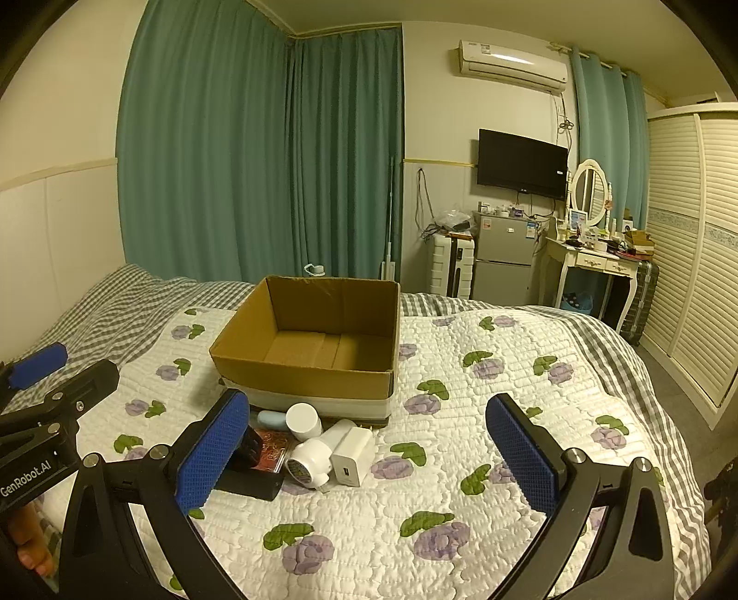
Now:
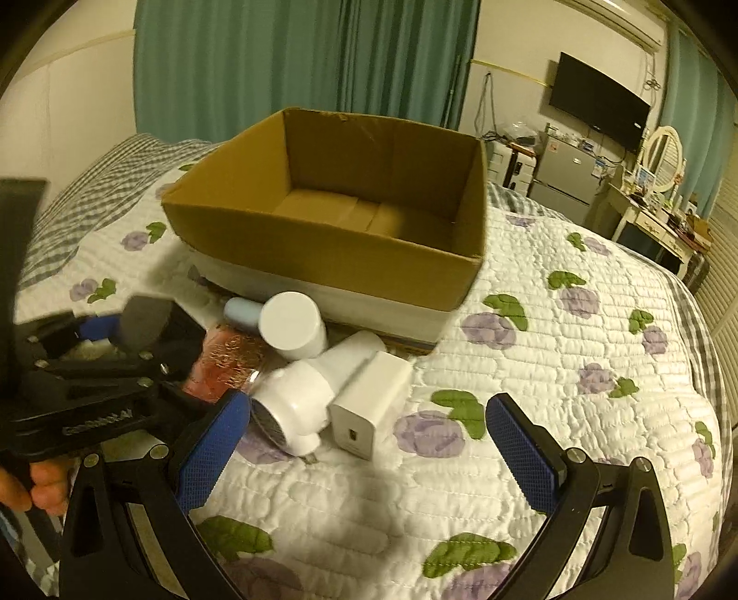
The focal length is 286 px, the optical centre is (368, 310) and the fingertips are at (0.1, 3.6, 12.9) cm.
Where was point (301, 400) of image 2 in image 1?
[315, 456]
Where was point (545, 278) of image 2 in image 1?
[461, 360]
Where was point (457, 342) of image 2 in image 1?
[402, 416]
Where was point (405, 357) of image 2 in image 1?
[368, 428]
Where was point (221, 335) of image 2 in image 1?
[259, 434]
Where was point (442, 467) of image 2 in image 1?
[400, 482]
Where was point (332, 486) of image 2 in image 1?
[340, 498]
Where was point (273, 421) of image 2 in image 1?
[301, 469]
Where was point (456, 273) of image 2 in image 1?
[383, 379]
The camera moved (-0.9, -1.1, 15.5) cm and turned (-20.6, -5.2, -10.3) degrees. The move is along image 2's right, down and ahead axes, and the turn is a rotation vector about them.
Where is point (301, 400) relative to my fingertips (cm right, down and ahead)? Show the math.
Same point in image 1: (315, 456)
Lens distortion: too large to triangulate
Depth ≈ 14.3 cm
Right of the camera ≈ -3.5 cm
Down from the camera ≈ 4.8 cm
From the fingertips = (right, down, depth) - fingertips = (-3.5, 4.8, 14.3) - (0.1, 3.6, 12.9) = (-3.6, 1.2, 1.4) cm
Would closing now pinch that exact spot? maybe
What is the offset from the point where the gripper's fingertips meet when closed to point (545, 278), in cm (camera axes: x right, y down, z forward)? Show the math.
Same point in image 1: (461, 360)
Lens distortion: too large to triangulate
Depth ≈ 26.2 cm
Right of the camera ≈ 19.0 cm
Down from the camera ≈ -3.4 cm
From the fingertips = (right, down, depth) - fingertips = (19.0, -3.4, 26.2) - (0.1, 3.6, 12.9) = (18.9, -7.0, 13.3) cm
Would closing now pinch that exact spot? no
